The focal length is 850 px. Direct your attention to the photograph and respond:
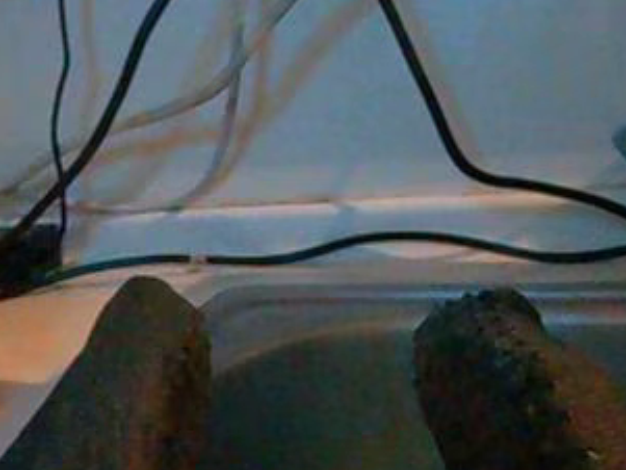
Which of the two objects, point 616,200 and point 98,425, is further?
point 616,200

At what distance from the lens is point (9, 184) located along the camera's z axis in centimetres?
55.8

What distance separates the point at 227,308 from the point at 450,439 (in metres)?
0.349

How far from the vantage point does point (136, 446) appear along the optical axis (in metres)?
0.068

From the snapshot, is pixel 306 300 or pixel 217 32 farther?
pixel 217 32

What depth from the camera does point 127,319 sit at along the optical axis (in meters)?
0.090

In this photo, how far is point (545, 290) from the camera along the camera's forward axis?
0.421 m

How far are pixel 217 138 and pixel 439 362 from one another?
44.2 cm

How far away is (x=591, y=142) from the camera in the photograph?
463mm

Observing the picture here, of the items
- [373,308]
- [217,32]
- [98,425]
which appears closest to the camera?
[98,425]

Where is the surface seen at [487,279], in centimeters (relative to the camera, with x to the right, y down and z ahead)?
(9.1, 2.4, 44.5)

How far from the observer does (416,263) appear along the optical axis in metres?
0.488

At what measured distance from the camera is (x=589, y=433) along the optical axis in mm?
72

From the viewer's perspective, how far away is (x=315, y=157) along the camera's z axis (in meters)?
0.516

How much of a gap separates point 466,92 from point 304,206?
120 mm

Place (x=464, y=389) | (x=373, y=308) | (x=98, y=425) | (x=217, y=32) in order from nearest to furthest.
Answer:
(x=98, y=425) → (x=464, y=389) → (x=373, y=308) → (x=217, y=32)

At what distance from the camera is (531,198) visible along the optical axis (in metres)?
0.476

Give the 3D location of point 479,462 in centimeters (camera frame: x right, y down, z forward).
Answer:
(1.7, 2.4, 8.7)

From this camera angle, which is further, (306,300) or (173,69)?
(173,69)

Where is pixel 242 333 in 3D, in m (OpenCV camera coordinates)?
(-0.035, 0.049, 0.414)

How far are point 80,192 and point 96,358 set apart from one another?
501 millimetres

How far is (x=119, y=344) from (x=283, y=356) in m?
0.321

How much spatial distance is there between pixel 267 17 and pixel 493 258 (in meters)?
0.190
